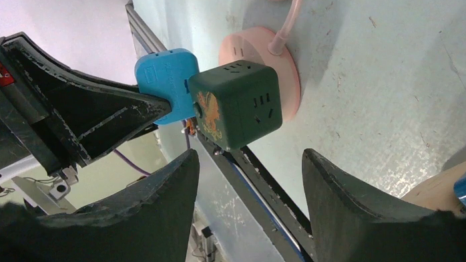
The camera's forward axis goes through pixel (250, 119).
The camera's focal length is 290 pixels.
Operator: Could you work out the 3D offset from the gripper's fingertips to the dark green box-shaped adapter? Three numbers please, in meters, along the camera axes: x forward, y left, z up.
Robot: (0.054, 0.010, 0.038)
